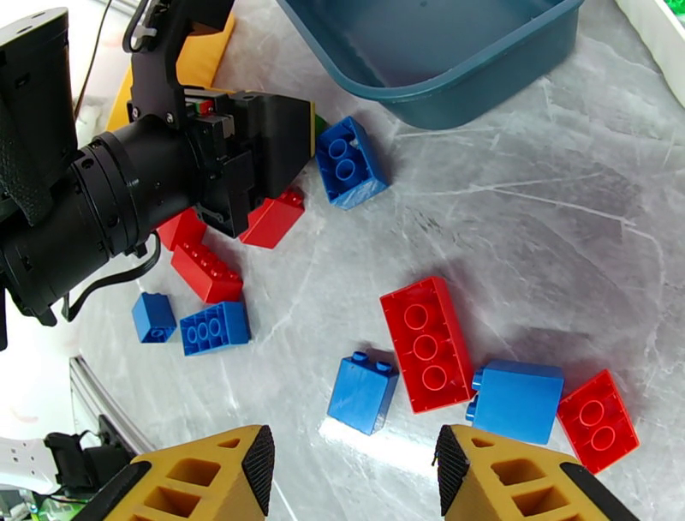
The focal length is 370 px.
Q1. If the blue brick seen at x=515, y=404 is dragged toward the blue lego seen at x=365, y=384, which side of the blue brick seen at x=515, y=404 leads, right or left?
[A] right
[B] left
A1. [B] left

Q2. Would the horizontal pixel coordinate of the centre be smaller than that of the blue brick seen at x=515, y=404?
[A] yes
[B] no
A2. [A] yes

